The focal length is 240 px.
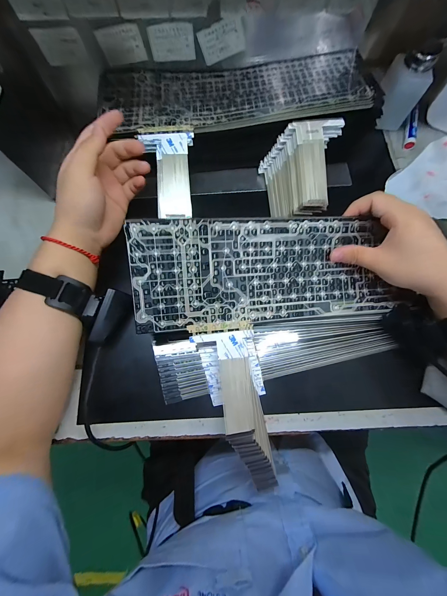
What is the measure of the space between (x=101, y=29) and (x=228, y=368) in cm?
46.6

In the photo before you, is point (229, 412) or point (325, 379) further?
point (325, 379)

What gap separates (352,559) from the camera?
8.49 inches

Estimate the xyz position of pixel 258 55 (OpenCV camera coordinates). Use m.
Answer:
(0.052, -0.365, 0.354)

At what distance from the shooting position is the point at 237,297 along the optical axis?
0.273 meters

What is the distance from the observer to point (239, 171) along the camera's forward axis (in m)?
0.396

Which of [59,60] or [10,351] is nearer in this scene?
[10,351]

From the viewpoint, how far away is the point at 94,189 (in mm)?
258

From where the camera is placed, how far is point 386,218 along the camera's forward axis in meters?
0.252

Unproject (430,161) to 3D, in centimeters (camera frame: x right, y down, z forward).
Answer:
(32.1, -21.2, 36.6)

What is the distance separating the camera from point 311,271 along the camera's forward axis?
28.9cm

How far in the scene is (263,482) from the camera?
27.7 centimetres

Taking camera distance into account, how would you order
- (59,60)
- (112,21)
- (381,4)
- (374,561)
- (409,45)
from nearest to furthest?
(374,561), (112,21), (59,60), (381,4), (409,45)

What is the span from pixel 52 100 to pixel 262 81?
33.6 cm

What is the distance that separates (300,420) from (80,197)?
1.176 feet

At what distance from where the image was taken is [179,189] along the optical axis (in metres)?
0.308

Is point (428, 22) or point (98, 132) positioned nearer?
point (98, 132)

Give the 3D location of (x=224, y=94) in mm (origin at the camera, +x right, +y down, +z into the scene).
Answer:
(2, -291, 338)

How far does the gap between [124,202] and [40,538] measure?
0.337m

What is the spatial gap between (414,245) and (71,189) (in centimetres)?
36.1

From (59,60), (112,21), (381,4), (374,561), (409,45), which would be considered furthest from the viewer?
(409,45)

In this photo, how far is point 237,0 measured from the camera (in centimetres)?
29.2

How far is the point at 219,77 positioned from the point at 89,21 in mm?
174
